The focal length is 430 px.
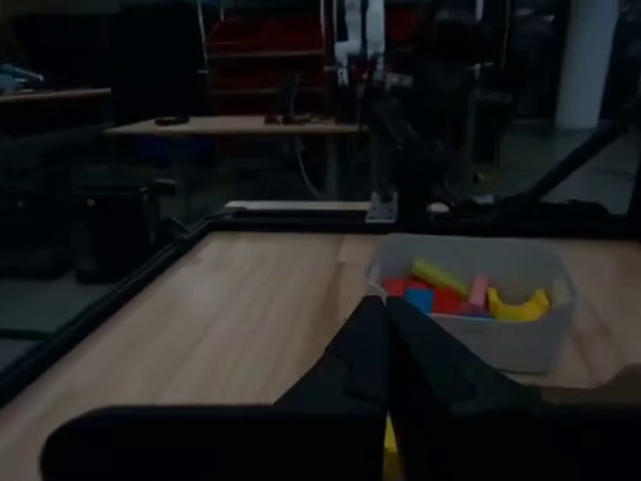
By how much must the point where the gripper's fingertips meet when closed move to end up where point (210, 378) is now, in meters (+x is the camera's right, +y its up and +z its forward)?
(-0.122, -0.112, 0.311)

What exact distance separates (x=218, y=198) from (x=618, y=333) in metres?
3.765

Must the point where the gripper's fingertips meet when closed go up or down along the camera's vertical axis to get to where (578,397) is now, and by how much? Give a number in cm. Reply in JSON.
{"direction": "down", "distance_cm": 8.8}

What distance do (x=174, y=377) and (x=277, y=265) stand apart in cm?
26.0

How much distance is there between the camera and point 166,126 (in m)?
3.304

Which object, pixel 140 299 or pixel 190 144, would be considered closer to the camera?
pixel 140 299

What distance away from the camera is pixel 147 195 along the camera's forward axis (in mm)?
2543

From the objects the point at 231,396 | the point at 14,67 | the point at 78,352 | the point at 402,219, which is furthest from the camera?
the point at 14,67

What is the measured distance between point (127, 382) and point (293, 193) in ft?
11.221

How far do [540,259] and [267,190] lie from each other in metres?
3.512

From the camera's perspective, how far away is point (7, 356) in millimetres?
2011

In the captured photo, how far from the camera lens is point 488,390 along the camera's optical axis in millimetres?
60

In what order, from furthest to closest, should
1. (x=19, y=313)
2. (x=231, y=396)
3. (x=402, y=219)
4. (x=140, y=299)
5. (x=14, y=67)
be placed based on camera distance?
(x=14, y=67) > (x=19, y=313) > (x=402, y=219) > (x=140, y=299) > (x=231, y=396)

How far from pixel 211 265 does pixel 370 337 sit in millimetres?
611

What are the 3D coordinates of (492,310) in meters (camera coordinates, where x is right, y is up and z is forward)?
(0.186, -0.076, 0.456)

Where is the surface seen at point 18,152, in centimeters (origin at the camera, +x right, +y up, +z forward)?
(-217.9, 63.2, 325.1)

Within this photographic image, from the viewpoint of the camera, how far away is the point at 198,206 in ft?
12.390

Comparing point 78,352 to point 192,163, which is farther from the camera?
point 192,163

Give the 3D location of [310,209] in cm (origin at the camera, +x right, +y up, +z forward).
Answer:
(-1.9, 6.2, 86.5)

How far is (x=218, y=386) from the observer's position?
406 mm

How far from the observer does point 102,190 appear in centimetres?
251.0

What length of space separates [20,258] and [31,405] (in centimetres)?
281.6

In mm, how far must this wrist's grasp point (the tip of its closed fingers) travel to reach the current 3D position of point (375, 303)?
10

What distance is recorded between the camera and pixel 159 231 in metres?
2.673

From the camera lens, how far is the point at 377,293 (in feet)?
1.310

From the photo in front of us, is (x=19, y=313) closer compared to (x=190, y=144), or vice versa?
(x=19, y=313)

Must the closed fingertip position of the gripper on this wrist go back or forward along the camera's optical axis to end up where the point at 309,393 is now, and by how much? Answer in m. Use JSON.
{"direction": "back", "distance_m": 0.047}
